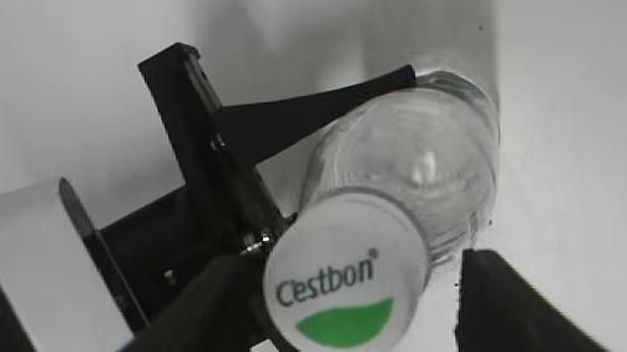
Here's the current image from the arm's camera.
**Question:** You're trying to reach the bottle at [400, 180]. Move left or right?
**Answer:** Right.

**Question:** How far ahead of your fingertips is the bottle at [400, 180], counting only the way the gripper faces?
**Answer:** Approx. 1.8 inches.

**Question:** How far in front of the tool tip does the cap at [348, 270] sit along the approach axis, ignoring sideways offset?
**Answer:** Approx. 0.3 inches.

